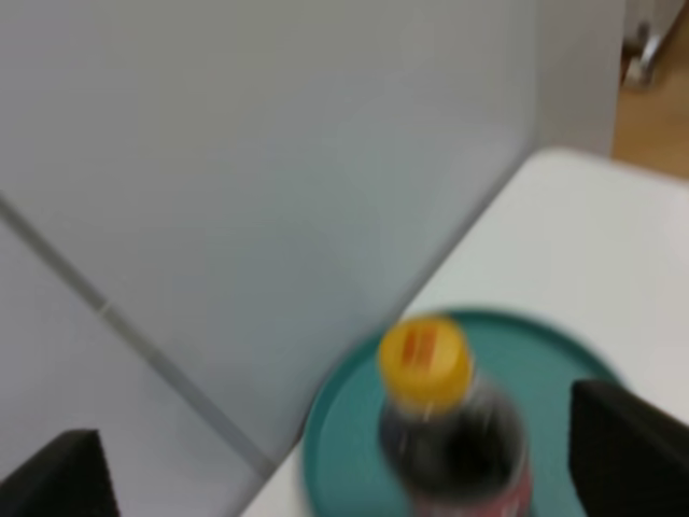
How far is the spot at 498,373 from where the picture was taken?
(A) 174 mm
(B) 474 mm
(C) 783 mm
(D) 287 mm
B
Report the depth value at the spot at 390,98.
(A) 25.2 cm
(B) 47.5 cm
B
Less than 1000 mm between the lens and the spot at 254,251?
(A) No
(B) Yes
B
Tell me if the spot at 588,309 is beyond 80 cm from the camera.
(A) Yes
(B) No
B
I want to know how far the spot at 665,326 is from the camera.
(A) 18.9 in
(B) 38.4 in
A
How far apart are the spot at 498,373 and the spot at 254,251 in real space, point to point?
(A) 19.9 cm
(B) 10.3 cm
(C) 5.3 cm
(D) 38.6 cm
A
